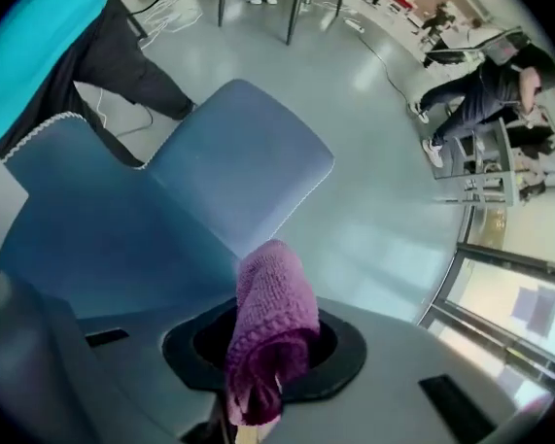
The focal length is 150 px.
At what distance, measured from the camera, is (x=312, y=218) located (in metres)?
0.843

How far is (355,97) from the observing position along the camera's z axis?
0.804m

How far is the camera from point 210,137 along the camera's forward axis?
30.7 cm

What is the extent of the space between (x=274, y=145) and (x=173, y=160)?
256 mm

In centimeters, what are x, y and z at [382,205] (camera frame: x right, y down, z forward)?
(74.0, -11.3, 91.4)

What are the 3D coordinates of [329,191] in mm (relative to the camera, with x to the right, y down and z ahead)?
(314, -179, 843)

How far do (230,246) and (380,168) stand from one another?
1.088 m

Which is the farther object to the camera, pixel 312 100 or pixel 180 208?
pixel 312 100

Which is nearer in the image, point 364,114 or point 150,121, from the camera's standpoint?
point 150,121

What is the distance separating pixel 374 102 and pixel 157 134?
1.531m

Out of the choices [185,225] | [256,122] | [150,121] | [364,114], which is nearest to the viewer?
[185,225]

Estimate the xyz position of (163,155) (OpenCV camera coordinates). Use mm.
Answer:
(-284, -167, 288)

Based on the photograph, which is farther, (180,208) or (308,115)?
(308,115)

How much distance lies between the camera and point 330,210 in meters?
0.857

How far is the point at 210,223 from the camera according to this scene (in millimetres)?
325

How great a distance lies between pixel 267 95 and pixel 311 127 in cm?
55.6

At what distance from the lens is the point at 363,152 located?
0.851 m

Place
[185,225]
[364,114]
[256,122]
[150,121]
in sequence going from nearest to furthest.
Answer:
[185,225] → [256,122] → [150,121] → [364,114]

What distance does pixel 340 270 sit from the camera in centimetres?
92.4

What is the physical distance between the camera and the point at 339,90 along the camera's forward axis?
78.2 centimetres

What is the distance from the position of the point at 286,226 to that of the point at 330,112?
79.5 centimetres

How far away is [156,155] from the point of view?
287mm

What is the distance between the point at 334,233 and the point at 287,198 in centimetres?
63.2
